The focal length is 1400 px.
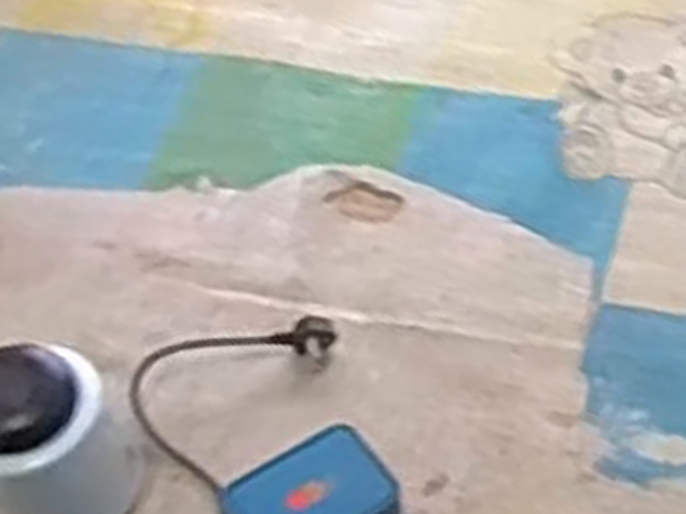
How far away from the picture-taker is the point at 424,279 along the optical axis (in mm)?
1046

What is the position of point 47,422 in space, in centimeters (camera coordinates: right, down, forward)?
(-17.1, 10.0, 88.4)

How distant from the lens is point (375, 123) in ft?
3.806

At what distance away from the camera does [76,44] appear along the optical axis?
4.148ft

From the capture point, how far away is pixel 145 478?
0.955 metres

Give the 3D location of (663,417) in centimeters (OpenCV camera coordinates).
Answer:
(21.6, 10.8, 93.5)

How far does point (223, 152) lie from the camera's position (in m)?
1.155

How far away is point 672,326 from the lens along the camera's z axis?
0.989 metres

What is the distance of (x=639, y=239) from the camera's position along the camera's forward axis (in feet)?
3.445

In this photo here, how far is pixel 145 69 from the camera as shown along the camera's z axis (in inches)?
48.53

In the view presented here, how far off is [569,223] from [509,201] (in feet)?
0.163

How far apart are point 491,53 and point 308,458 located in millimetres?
509

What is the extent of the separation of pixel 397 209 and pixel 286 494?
0.363 metres

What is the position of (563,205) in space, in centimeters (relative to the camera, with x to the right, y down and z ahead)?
(16.8, -4.1, 107.8)

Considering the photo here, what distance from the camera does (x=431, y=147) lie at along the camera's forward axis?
1133 mm
